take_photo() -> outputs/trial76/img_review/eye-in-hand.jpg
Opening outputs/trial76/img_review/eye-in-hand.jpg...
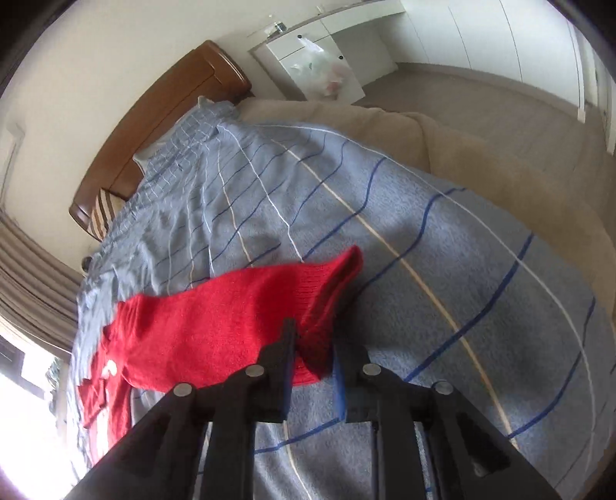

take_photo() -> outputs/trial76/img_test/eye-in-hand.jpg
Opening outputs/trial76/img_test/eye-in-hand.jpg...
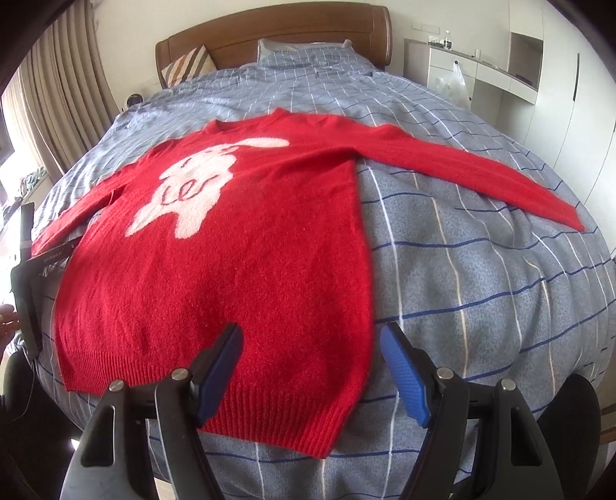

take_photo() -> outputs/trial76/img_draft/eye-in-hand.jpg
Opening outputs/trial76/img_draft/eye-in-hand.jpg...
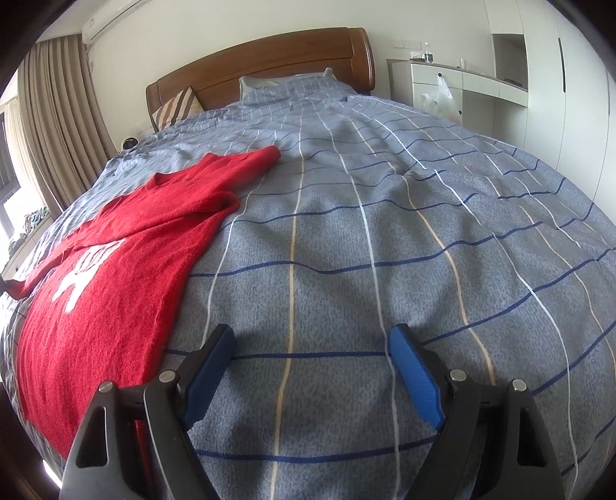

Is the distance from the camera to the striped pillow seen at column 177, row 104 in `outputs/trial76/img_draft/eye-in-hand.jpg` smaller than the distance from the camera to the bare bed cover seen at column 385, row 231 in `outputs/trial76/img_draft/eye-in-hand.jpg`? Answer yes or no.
No
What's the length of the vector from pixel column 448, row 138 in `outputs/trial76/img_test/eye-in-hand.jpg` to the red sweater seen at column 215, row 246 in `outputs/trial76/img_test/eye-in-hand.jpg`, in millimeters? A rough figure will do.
I'd say 398 mm.
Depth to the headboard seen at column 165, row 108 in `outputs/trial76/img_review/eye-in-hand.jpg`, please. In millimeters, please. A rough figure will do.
It's 1146 mm away.
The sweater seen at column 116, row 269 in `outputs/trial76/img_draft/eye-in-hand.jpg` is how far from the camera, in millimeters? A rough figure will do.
Depth: 149 mm.
